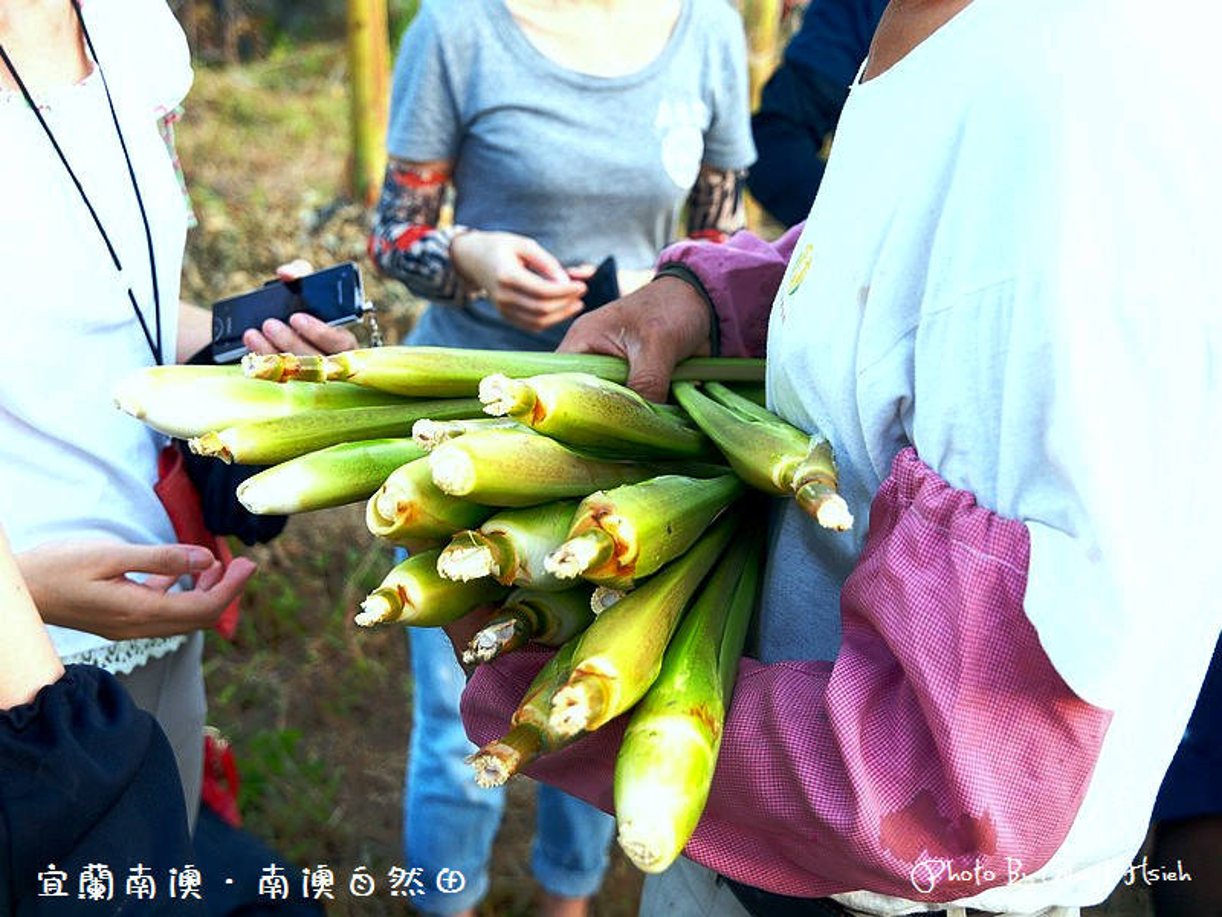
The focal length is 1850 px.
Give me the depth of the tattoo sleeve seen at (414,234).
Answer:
157.6 centimeters
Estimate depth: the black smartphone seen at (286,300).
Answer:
129.8 centimeters
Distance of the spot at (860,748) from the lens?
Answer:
90.9 centimeters
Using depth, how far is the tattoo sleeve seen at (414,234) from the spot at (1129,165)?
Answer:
83.5 centimeters
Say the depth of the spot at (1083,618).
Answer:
84.5 centimeters
